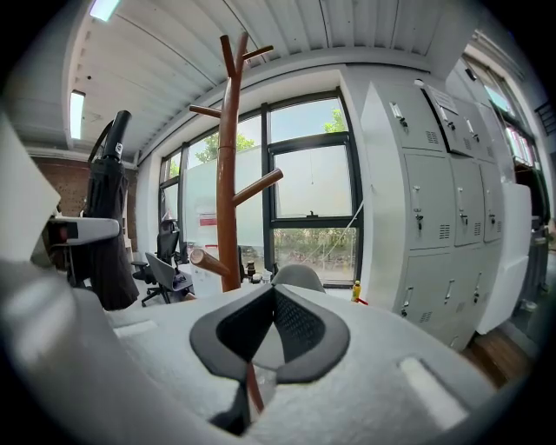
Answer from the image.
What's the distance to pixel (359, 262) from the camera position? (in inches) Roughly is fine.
42 in, roughly.
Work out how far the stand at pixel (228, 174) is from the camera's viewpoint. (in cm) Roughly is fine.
19 cm or so.
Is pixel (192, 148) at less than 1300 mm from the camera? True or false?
False.
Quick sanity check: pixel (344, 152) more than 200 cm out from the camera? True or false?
False.
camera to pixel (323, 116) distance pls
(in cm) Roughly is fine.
That's 119 cm.
